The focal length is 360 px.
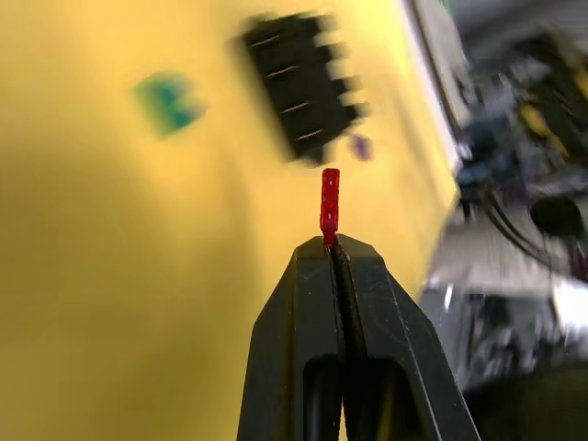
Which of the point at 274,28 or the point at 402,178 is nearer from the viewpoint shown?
the point at 274,28

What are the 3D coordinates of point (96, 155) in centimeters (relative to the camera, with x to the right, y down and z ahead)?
(-5.4, -1.6, 9.9)

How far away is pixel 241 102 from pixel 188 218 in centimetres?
6.3

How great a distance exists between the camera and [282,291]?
7.3 centimetres

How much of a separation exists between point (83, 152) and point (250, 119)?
0.252 feet

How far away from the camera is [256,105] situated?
164 mm

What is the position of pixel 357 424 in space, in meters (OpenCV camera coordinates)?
(0.012, 0.038, 0.063)

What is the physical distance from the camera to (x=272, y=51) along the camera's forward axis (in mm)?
169

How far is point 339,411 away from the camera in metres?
0.06

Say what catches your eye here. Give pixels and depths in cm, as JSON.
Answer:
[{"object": "red fuse", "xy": [329, 201], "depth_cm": 9.5}]

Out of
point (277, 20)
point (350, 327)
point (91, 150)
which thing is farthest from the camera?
point (277, 20)

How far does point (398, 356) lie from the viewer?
5.8cm

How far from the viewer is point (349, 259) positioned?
0.08 meters

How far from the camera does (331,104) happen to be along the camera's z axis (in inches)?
6.78

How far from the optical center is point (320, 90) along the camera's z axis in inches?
6.74

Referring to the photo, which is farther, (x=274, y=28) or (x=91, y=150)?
(x=274, y=28)

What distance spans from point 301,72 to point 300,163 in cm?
4.4
